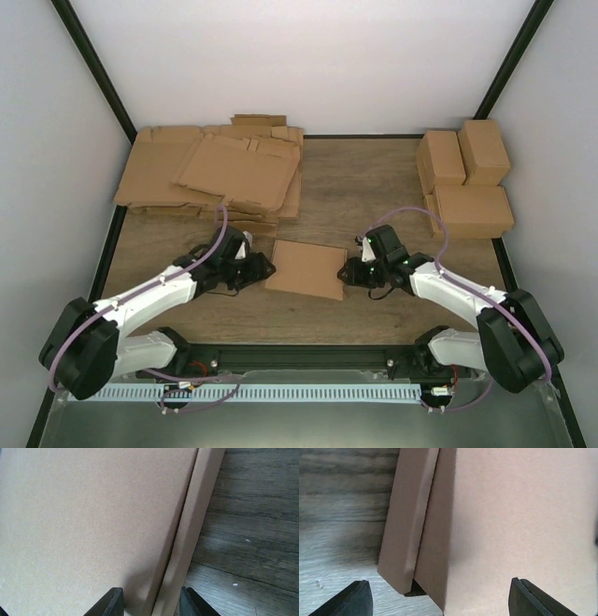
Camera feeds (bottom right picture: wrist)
Query: In the gripper's frame of reference, is the box @ [512, 510] up or down from the jaws' axis, and how much? Answer in a sentence.
Result: In end-effector coordinates, the vertical delta from the gripper's pointing axis to the box @ [512, 510] is 1.1 centimetres up.
Query: What is the remaining forward travel for the fingers to reach the box @ [512, 510]? Answer in a sentence.
Result: In the gripper's forward direction, the gap from the tips to the box @ [512, 510] measures 5.2 centimetres.
